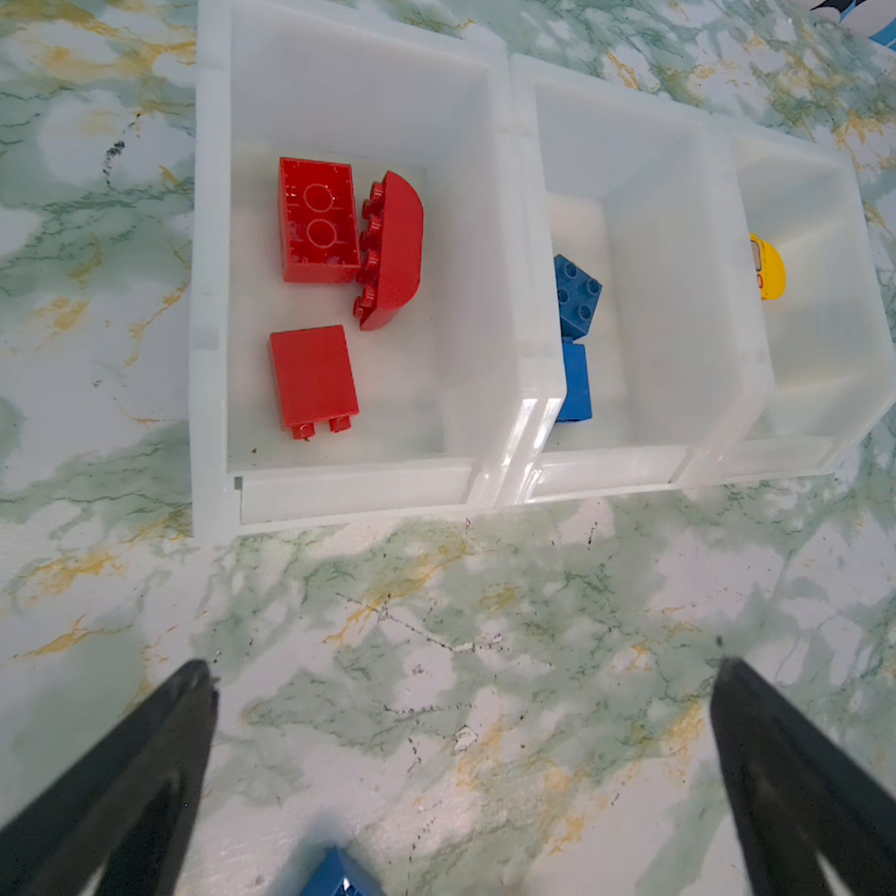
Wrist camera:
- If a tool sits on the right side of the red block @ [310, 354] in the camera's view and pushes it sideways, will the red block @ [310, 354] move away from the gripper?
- Yes.
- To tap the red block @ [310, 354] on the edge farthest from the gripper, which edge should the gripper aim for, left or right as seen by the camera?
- Left.
